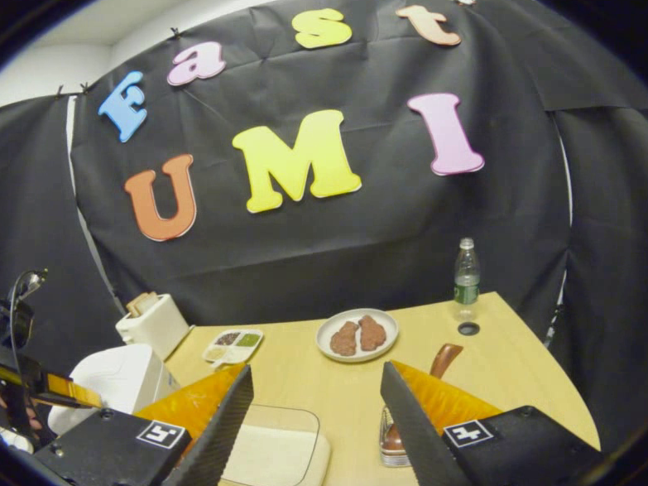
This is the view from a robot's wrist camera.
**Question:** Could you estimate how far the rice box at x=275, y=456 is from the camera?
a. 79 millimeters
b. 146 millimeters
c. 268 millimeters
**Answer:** c.

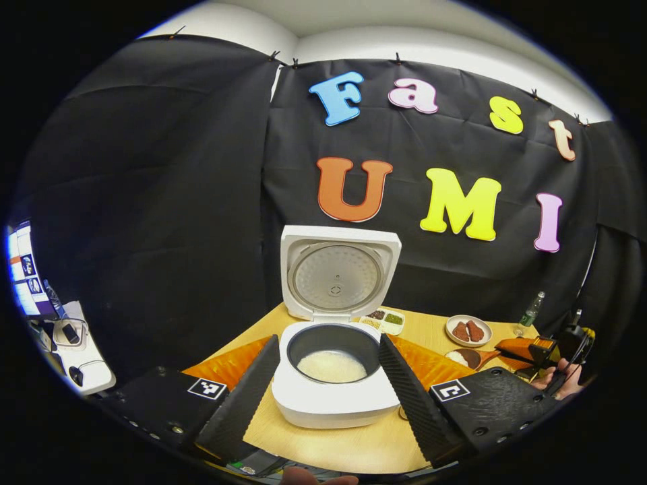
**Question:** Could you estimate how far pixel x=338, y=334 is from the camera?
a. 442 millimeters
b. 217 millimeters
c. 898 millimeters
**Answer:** a.

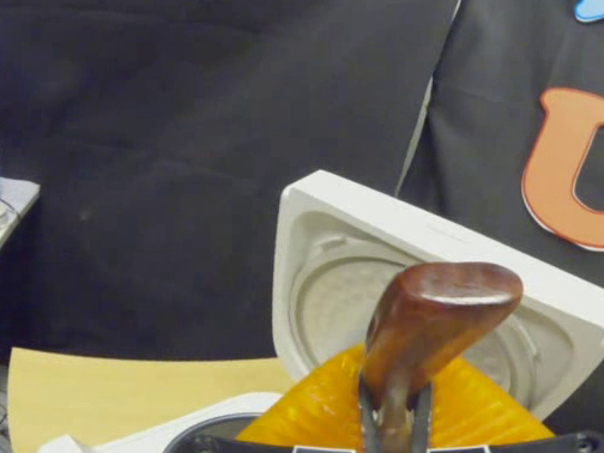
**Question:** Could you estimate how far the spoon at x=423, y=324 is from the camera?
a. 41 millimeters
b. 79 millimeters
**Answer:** b.

